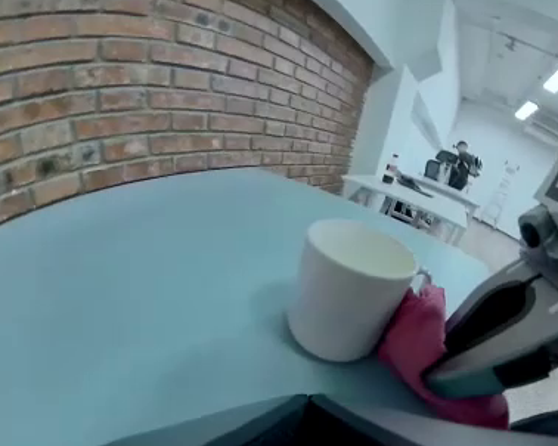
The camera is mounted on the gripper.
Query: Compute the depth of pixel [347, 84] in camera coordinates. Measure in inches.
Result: 44.2 in
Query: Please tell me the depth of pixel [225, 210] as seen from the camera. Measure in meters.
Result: 0.424 m
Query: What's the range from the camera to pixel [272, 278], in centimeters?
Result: 25.0 cm
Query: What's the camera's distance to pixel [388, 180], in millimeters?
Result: 1125 mm
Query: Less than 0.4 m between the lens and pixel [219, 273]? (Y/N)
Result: Y
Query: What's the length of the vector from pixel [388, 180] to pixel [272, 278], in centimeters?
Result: 109.3 cm
